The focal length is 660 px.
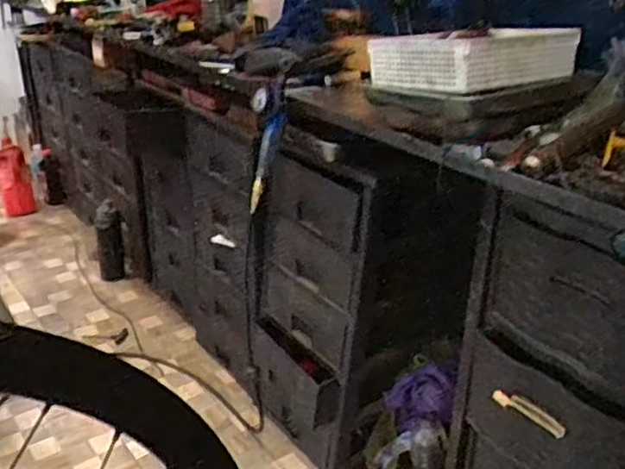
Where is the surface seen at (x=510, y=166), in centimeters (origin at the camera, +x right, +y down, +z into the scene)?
(30.1, -10.3, 100.5)

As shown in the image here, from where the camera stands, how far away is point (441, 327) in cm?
130.4

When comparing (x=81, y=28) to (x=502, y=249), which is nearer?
(x=502, y=249)

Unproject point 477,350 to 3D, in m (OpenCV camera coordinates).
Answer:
(0.276, 0.194, 1.104)

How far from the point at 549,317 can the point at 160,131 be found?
1.42 metres

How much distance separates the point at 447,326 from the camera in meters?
1.29

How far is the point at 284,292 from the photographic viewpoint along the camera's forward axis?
160.6 cm

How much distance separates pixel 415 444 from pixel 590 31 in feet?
2.90

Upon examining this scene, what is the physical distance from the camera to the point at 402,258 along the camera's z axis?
1.28m

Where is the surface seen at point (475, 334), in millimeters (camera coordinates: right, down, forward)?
(273, 169, 1109)

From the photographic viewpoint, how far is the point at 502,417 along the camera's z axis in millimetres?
1080

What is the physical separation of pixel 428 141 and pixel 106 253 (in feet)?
5.26

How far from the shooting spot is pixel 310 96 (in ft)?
4.85

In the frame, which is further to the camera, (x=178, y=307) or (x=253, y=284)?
(x=178, y=307)

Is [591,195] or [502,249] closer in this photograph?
[591,195]

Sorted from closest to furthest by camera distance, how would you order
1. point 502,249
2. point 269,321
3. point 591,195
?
1. point 591,195
2. point 502,249
3. point 269,321

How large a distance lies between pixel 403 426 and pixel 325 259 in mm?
411

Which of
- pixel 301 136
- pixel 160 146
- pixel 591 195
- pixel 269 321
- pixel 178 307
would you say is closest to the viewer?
pixel 591 195

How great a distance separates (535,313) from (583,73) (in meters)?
0.49

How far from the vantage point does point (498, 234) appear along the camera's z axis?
3.444 ft

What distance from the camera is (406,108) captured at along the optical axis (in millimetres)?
1171

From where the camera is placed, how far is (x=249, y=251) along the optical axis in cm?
166.1
